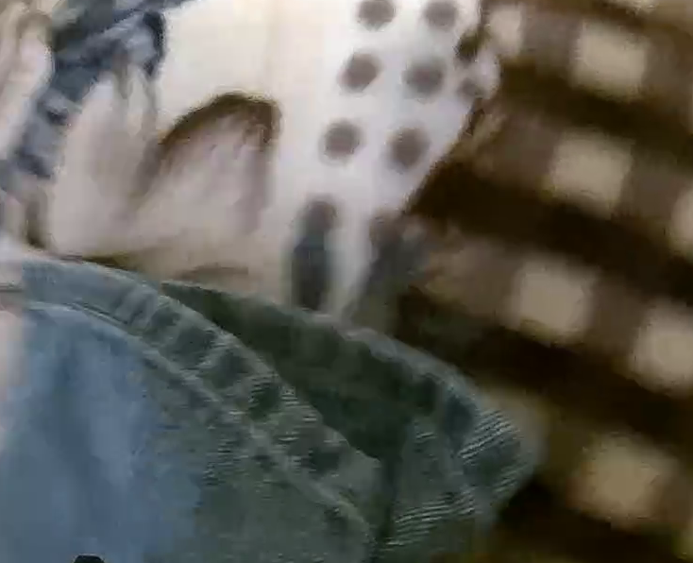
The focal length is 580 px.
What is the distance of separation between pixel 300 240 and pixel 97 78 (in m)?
0.14

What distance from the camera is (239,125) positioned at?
206mm

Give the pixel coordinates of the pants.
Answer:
[219, 444]

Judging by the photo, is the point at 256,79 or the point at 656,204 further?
the point at 256,79

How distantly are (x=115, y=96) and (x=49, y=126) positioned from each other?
0.04 meters

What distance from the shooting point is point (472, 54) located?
0.584 feet

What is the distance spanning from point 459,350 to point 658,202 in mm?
75

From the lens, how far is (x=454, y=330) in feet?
0.54

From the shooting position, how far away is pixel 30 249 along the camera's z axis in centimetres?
24.0

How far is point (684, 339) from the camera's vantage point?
0.457 ft

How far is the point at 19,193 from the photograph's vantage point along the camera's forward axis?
251 millimetres

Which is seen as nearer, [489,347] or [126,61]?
[489,347]

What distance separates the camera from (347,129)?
0.621 feet

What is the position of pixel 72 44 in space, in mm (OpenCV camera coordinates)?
(-129, -129, 256)

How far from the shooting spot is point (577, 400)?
146 mm

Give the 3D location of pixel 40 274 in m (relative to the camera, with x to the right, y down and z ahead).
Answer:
(-0.124, -0.007, 0.215)

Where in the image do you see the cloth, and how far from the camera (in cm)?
(219,94), 21.3 cm

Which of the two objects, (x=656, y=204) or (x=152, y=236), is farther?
(x=152, y=236)

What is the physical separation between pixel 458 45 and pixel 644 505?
14.7 centimetres
